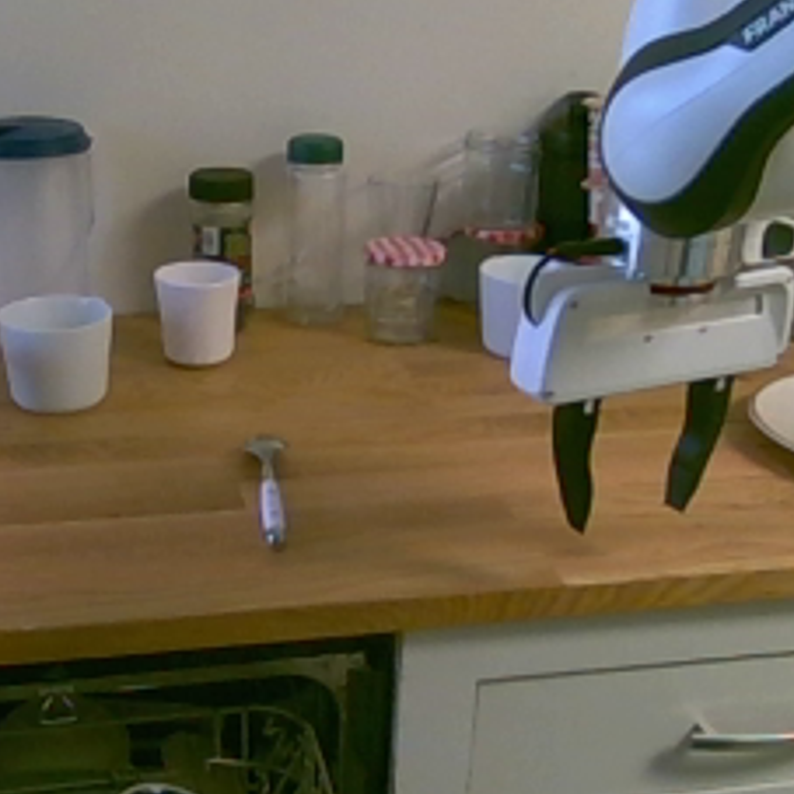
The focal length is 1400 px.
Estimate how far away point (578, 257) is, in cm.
83.5
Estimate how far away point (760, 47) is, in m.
0.65
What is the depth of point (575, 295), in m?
0.83
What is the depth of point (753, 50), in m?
0.65
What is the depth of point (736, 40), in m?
0.65
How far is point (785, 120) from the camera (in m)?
0.65
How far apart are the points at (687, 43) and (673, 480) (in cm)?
35.5
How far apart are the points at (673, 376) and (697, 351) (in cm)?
2.2
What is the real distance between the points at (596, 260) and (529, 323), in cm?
5.4
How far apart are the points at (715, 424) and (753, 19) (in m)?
0.34
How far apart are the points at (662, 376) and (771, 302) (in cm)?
8.9
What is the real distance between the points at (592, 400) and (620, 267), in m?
0.09
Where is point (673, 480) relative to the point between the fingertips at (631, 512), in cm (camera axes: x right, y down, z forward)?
3.3, -2.1, 1.6
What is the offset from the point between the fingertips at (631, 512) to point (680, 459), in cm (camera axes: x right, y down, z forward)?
3.5, -3.5, 0.6
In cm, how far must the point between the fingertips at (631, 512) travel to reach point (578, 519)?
5.0
